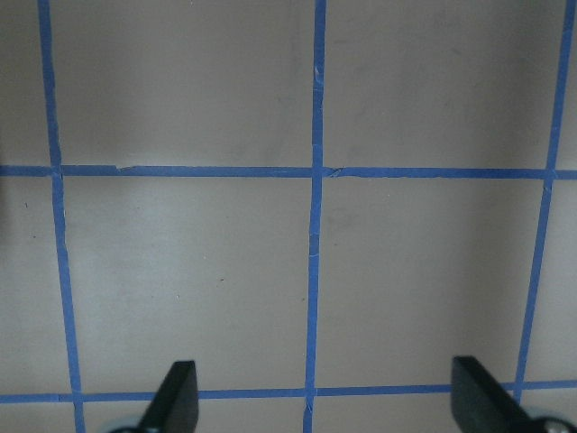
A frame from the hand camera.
Could you estimate how far pixel [256, 198] is from the camera? Measure in inches.
16.2 inches
How much distance lies between pixel [350, 377] and pixel [520, 317], point to point? Measure in inches.
7.8 inches
From the camera, how far is pixel [427, 405]? Measure in inches.
18.6 inches
